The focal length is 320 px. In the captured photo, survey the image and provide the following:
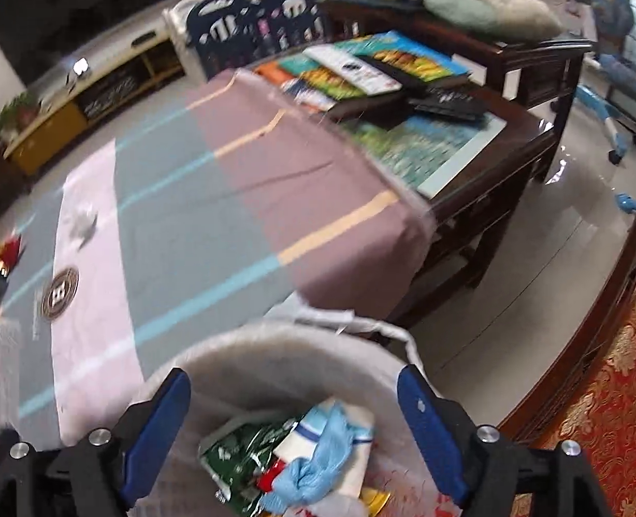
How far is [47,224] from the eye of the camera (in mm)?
412

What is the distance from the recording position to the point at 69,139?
166.3cm

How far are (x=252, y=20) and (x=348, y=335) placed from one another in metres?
1.633

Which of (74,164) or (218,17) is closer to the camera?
(218,17)

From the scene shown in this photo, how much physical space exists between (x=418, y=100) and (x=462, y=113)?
2.36 inches

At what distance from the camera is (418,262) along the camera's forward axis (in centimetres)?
30.8

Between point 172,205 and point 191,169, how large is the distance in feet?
0.218

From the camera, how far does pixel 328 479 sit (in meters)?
0.220

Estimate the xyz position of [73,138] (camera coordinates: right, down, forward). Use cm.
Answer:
(-173.9, -92.9, 168.5)

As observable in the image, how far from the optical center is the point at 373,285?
0.291 meters

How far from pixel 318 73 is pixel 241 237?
0.300m

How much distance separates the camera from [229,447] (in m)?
0.265

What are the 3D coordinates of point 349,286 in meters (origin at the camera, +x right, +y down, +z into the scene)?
(0.028, 0.024, 0.278)

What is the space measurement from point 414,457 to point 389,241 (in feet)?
0.613

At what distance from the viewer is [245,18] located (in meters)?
1.206

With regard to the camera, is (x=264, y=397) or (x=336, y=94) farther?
(x=336, y=94)

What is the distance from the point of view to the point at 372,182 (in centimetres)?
30.9

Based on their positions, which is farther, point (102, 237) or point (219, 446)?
point (102, 237)

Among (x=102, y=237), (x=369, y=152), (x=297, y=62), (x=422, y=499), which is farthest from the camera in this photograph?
(x=297, y=62)

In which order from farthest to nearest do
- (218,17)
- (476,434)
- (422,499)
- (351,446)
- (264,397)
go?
1. (218,17)
2. (264,397)
3. (351,446)
4. (422,499)
5. (476,434)

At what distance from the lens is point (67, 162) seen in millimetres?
1669

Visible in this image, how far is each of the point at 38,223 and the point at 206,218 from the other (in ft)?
1.371

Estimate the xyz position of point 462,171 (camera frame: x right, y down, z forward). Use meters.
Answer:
(0.160, -0.099, 0.318)
